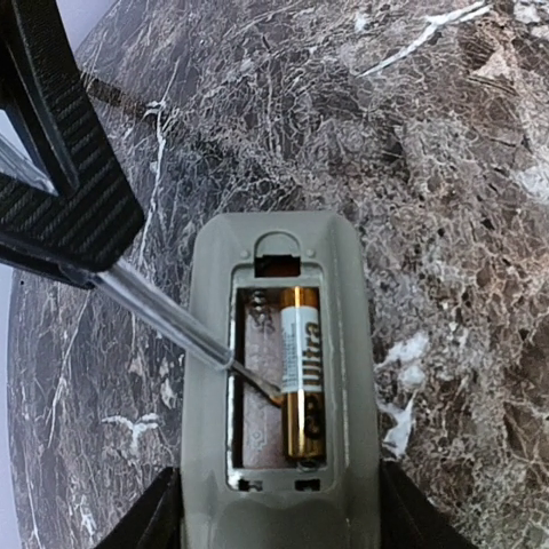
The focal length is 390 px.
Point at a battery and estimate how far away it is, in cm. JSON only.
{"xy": [302, 388], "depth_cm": 8.7}
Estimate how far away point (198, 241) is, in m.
0.108
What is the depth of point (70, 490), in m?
0.268
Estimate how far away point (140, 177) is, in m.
0.273
